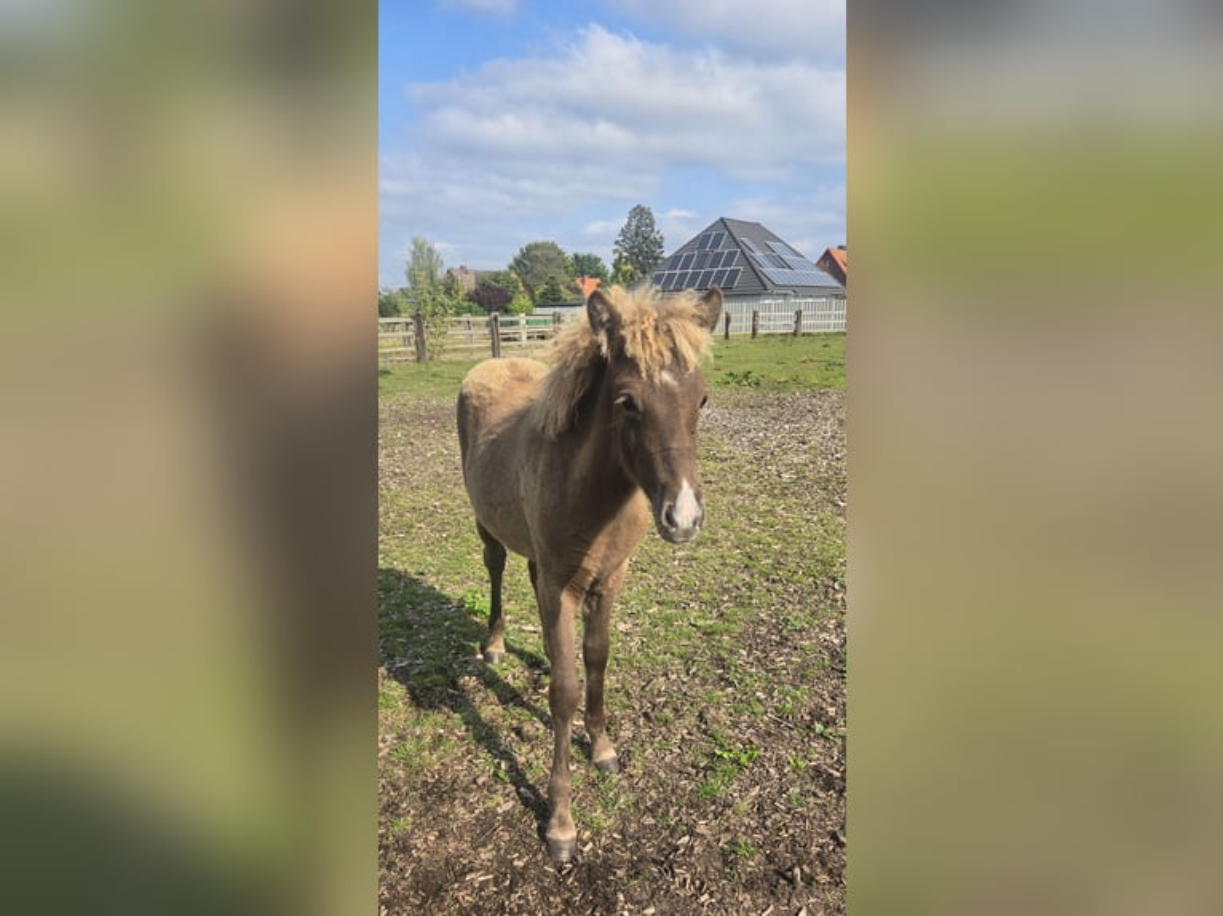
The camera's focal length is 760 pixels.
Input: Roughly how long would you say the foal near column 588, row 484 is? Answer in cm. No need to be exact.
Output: 112
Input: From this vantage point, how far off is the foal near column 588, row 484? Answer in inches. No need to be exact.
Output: 58
